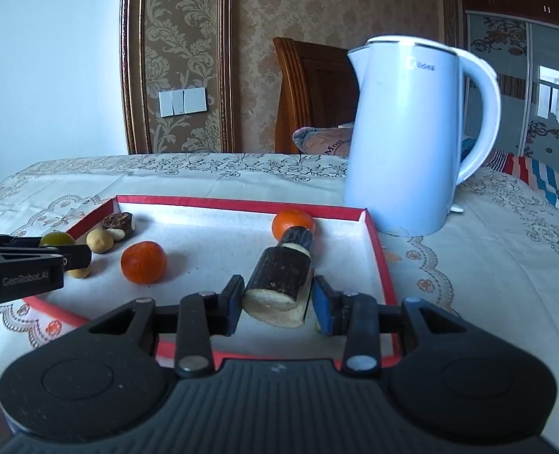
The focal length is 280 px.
Point (377, 298) has a depth from the camera of twenty-two centimetres.
The pale yellow fruit at (99, 241) and the red-rimmed tray at (240, 203) sit about seventeen centimetres from each other.
The segment joining the white electric kettle at (409, 141) and point (318, 174) has a length of twenty-three centimetres.
